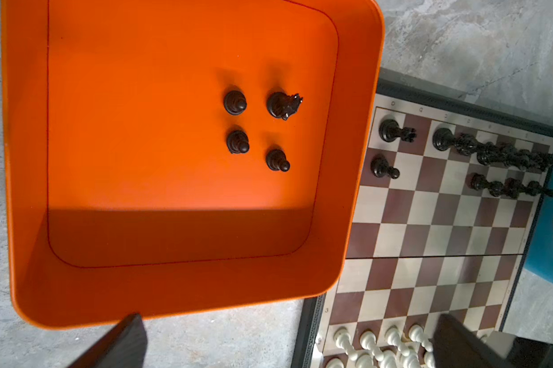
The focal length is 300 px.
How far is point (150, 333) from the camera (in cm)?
22.7
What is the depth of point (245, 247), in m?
0.238
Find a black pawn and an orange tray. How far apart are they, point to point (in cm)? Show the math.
Black pawn: at (233, 100), depth ≈ 20.3 cm
Orange tray: at (156, 225), depth ≈ 20.9 cm
Gap in the image plane ≈ 9.6 cm
Depth gap = 20.9 - 20.3 = 0.6 cm
Total distance = √(gap in the image plane² + depth gap²) = √(9.6² + 0.6²) = 9.6 cm
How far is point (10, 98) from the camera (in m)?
0.123
